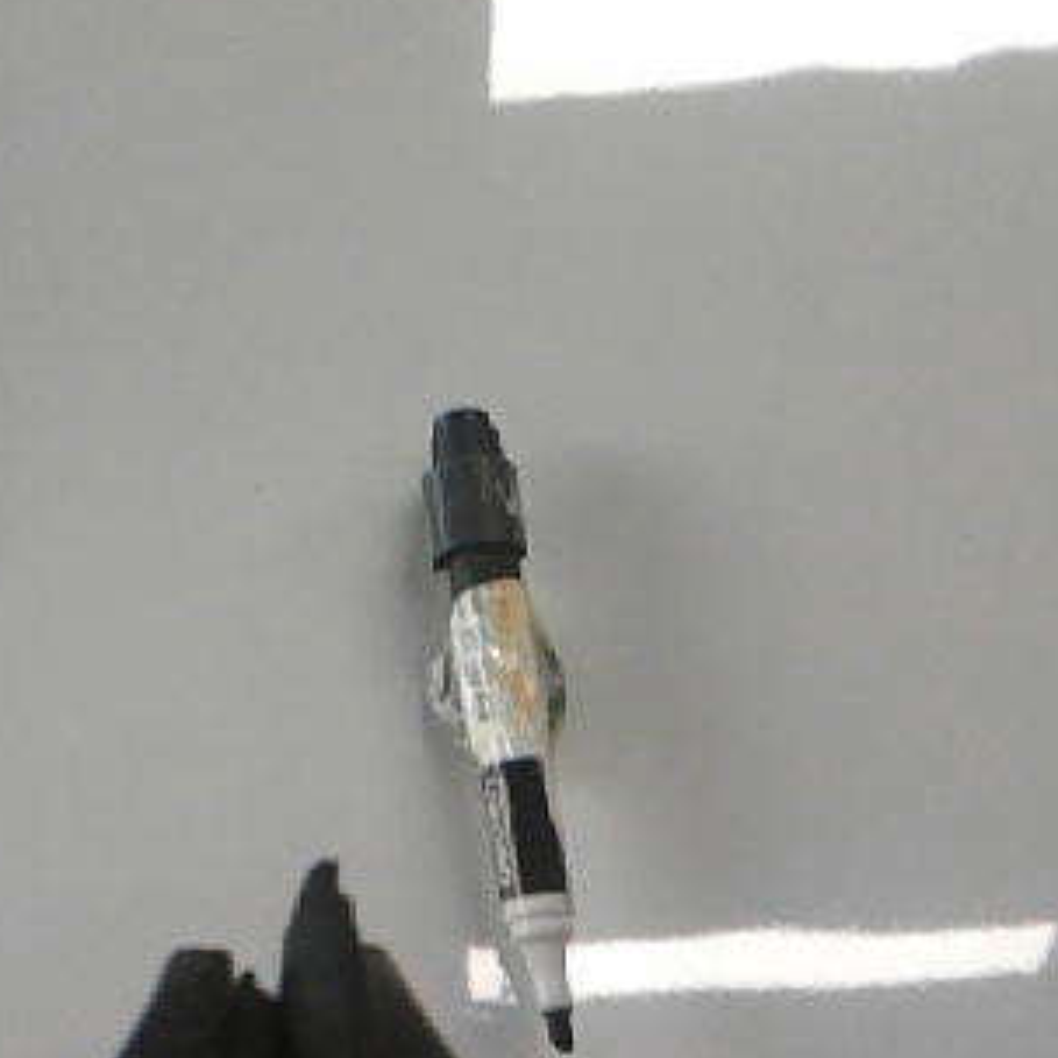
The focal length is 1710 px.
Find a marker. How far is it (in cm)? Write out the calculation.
Location: (497, 679)
Edge pixels: (484, 412), (508, 932)
Size in the image = √((508 − 484)² + (932 − 412)²) = 521 px
Real size ≈ 11.3 cm
Depth = focal length × real size / size in the image = 1710 × 11.3 / 521 = 37.1 cm
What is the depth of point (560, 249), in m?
0.41
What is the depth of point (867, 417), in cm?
39.6
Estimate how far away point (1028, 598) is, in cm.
38.2
